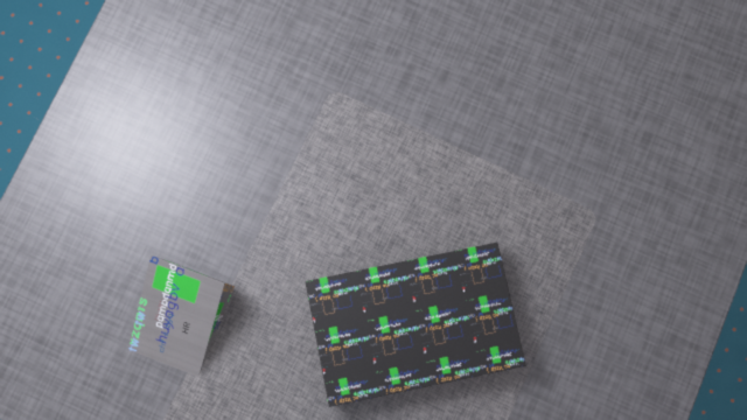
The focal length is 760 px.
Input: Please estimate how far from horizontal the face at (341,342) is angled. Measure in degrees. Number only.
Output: 0
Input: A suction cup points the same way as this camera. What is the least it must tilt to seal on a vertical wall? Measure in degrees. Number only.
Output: 81
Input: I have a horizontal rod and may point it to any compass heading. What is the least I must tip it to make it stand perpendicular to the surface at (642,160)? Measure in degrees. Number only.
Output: 90
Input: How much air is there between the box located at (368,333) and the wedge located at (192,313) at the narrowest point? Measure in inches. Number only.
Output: 3.4
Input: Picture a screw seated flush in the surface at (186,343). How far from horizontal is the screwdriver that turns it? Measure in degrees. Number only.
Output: 61
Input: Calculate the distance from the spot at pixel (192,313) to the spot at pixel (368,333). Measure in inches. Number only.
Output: 8.0
